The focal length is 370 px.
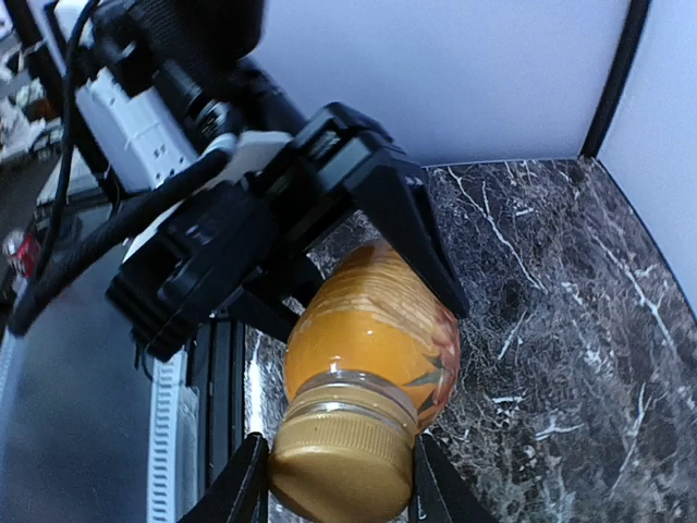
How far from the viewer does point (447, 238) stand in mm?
548

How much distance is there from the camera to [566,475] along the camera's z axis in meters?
0.33

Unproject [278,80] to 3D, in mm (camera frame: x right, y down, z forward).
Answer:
(-94, -285, 532)

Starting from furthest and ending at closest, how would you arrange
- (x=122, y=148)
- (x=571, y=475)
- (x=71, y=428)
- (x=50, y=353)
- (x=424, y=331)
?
1. (x=122, y=148)
2. (x=50, y=353)
3. (x=71, y=428)
4. (x=571, y=475)
5. (x=424, y=331)

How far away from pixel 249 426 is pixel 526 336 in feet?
1.20

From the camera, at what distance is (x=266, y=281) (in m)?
0.16

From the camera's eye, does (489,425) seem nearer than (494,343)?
Yes

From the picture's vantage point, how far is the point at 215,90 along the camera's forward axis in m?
0.15

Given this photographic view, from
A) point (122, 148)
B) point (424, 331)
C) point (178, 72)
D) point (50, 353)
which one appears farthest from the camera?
point (122, 148)

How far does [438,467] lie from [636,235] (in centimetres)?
68.2

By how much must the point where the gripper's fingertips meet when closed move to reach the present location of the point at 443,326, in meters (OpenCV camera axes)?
(0.036, -0.030, 0.031)

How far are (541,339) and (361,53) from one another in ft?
1.60

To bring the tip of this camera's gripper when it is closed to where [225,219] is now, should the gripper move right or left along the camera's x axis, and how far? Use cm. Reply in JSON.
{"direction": "left", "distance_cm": 3.0}

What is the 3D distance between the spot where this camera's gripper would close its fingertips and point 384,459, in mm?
20

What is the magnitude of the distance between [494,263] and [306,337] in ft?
1.51

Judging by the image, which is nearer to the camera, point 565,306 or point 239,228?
point 239,228

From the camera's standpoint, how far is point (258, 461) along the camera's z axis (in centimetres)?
8.1

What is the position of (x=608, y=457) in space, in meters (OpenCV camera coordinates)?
(0.331, 0.238, 0.331)

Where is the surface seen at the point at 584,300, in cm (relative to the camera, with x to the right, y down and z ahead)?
(35.9, 5.5, 46.2)

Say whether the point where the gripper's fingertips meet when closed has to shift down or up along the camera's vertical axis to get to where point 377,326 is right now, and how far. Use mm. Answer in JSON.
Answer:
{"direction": "up", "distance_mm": 32}

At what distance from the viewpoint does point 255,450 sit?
0.08 metres

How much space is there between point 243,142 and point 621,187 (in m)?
0.79

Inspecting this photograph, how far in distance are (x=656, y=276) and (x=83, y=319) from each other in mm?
950

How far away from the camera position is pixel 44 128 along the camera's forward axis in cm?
89.0

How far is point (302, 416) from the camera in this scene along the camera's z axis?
8.8 cm

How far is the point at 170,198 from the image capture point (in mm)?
79

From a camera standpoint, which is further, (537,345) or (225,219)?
(537,345)
